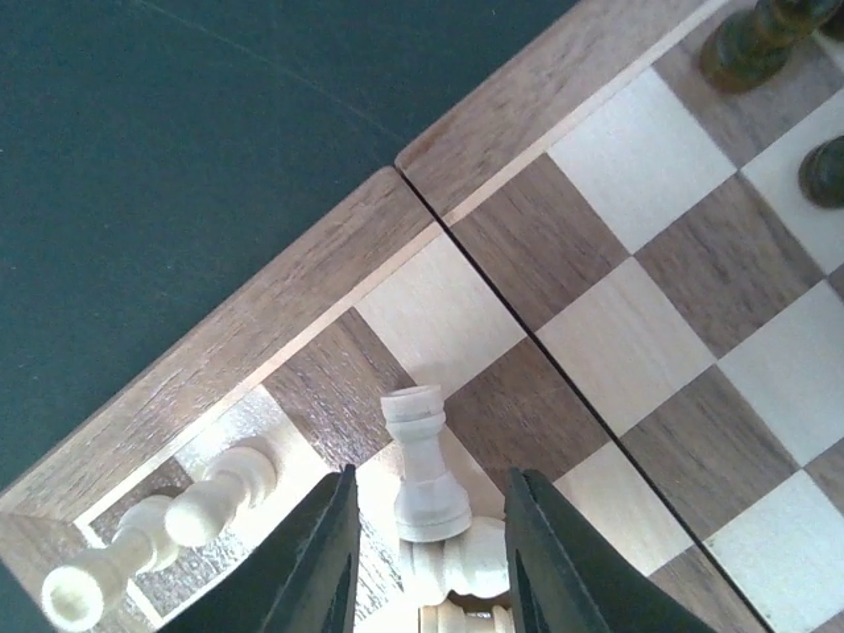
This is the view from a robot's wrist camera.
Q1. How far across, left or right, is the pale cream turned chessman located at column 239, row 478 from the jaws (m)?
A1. 0.043 m to the left, roughly.

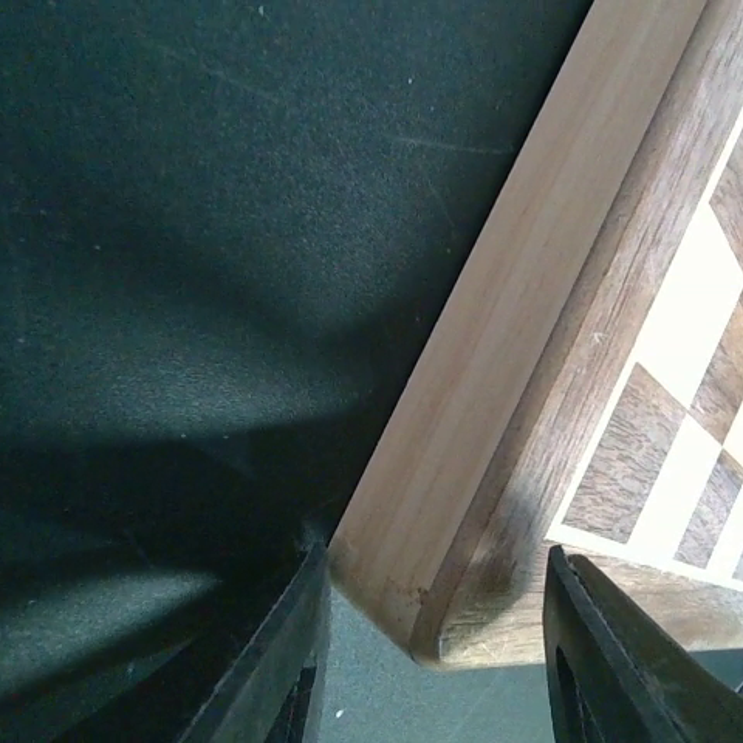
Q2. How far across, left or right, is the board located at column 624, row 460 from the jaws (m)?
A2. 0.033 m to the right, roughly.

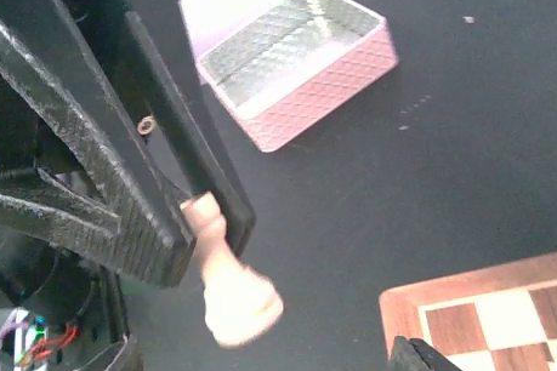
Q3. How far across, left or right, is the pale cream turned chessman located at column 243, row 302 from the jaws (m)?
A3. 0.005 m to the left, roughly.

